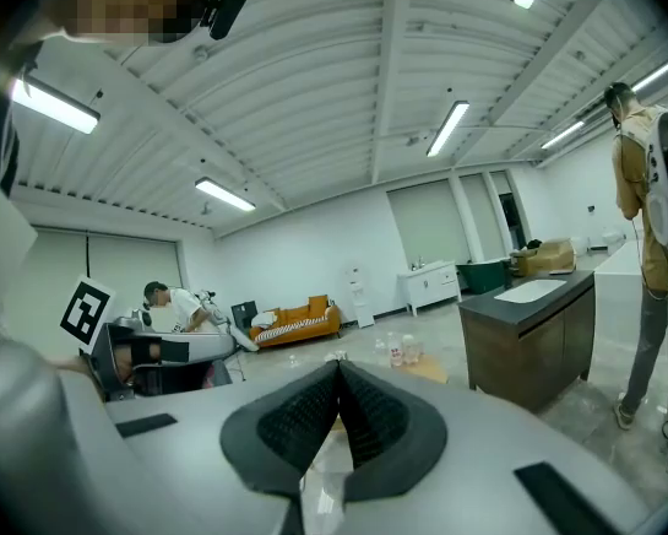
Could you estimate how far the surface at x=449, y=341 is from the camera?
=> 1.852 meters
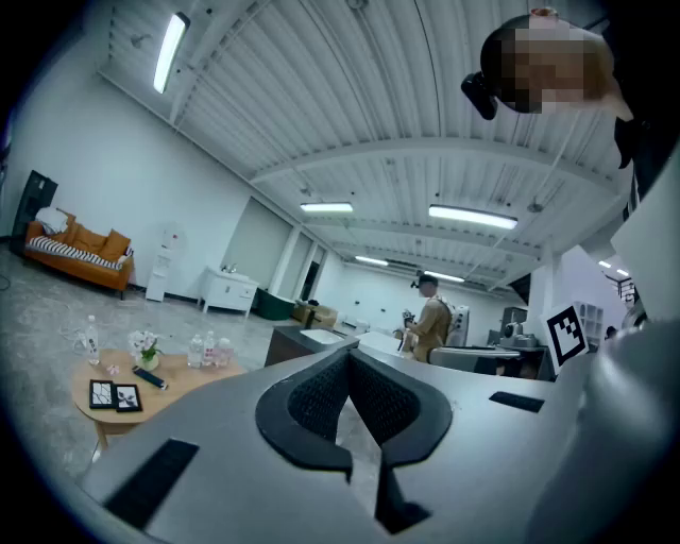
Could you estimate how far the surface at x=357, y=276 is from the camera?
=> 5.641 meters
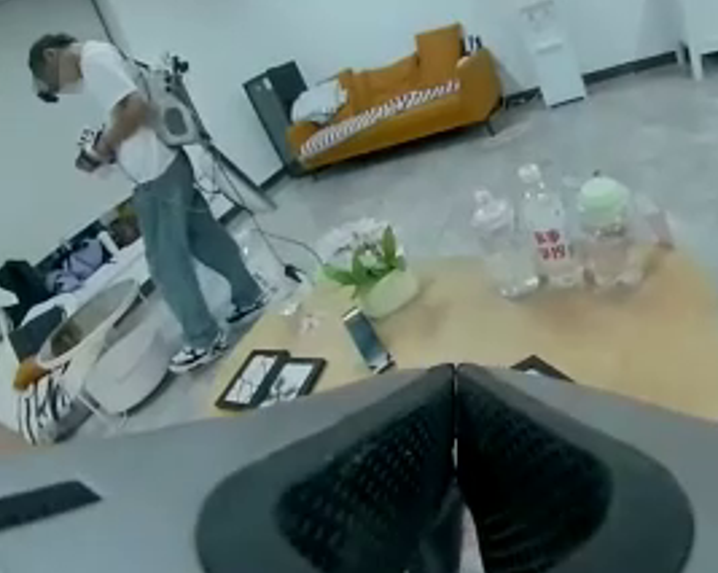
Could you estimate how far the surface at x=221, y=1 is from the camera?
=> 3.301 meters
